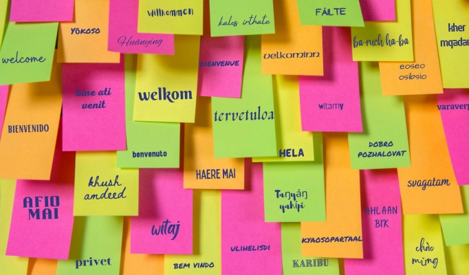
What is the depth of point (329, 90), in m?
1.25
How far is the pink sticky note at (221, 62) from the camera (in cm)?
125.0
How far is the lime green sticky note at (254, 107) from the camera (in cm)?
124.9
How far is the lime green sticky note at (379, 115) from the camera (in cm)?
125.6
